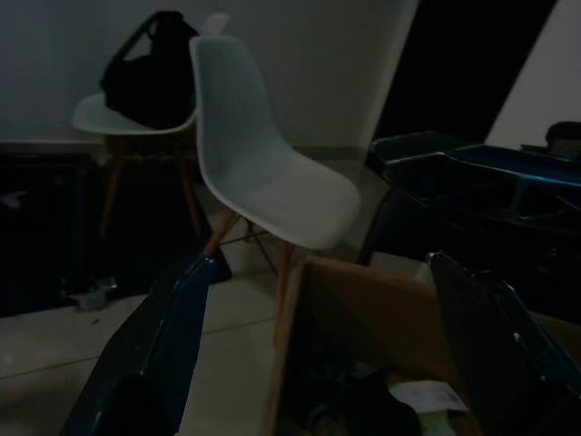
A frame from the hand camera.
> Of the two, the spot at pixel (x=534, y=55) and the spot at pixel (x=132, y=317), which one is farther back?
spot at pixel (x=534, y=55)
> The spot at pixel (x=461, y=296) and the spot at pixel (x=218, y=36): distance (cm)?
102.5
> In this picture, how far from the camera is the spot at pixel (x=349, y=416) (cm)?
48.5
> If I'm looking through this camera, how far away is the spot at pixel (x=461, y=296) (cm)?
9.2
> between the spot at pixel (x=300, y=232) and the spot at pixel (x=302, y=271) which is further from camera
spot at pixel (x=300, y=232)
